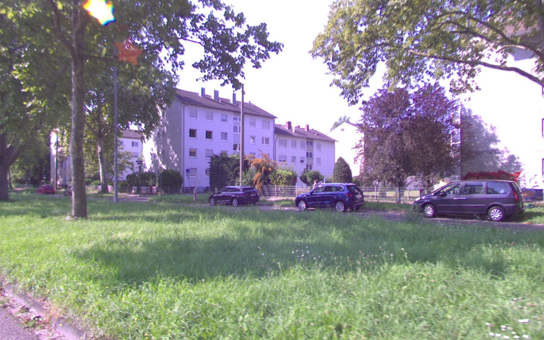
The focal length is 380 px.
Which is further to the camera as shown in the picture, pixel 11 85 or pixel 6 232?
pixel 11 85

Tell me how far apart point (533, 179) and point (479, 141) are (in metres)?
4.54

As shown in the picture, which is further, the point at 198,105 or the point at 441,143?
the point at 198,105

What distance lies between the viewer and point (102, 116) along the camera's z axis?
54.5 metres

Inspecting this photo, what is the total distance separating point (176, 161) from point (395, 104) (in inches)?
1382

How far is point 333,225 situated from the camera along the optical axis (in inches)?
320

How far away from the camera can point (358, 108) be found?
29600 mm

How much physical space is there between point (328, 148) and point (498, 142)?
1928 inches

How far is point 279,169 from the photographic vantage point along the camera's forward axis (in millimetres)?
39426

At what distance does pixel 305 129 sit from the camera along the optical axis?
77.2m

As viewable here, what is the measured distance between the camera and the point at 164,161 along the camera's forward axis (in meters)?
56.4

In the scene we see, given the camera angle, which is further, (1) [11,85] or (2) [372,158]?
(2) [372,158]

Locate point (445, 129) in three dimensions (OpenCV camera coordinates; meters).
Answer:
(13.63, -3.09, 29.25)

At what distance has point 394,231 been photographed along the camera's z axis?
7.39 metres

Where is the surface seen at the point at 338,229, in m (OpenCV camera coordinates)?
(1.34, 1.15, 7.53)

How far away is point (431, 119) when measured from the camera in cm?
2891

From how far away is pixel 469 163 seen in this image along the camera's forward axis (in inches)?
1154

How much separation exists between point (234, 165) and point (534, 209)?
88.3 feet

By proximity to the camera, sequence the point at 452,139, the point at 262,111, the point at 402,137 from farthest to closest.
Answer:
the point at 262,111
the point at 402,137
the point at 452,139

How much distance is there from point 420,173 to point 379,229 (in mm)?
22430

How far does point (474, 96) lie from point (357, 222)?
25.5 meters

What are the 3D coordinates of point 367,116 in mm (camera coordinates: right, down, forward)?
(7416, -3998, 29136)

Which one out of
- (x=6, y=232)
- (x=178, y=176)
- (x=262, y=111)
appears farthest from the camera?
(x=262, y=111)
